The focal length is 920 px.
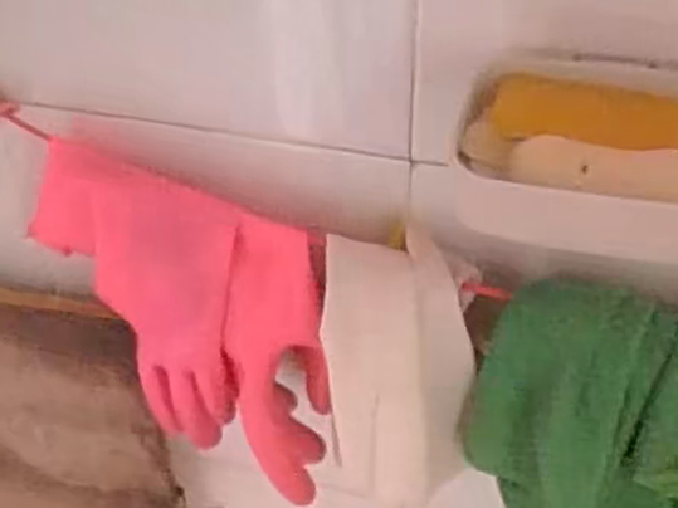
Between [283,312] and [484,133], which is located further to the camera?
[283,312]

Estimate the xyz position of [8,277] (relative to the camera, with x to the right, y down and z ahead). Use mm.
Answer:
(-215, 15, 601)

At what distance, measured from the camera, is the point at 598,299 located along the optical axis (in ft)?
1.454

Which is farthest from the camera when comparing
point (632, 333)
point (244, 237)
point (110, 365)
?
point (110, 365)

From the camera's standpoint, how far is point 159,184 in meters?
0.490

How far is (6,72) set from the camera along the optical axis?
20.47 inches

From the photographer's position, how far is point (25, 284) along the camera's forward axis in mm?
604

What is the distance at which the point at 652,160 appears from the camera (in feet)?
1.158

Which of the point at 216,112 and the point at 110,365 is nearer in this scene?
the point at 216,112

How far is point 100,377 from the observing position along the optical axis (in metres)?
0.649

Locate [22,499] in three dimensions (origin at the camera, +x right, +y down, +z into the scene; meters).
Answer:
(-0.265, 0.205, 0.770)

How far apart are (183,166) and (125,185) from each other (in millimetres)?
33

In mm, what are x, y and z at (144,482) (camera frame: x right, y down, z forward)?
(-148, 174, 699)

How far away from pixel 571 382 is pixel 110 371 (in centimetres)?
33.5

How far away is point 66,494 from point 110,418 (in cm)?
11.9

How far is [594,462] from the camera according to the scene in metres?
0.470

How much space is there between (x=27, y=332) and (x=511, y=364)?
13.51 inches

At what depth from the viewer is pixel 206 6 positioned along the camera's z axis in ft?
1.717

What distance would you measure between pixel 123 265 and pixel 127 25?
0.138 m

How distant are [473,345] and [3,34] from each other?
1.023 feet

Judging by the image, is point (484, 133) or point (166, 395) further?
point (166, 395)

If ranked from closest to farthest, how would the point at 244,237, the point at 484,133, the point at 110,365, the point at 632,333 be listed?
the point at 484,133 < the point at 632,333 < the point at 244,237 < the point at 110,365

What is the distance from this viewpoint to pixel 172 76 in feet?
1.761
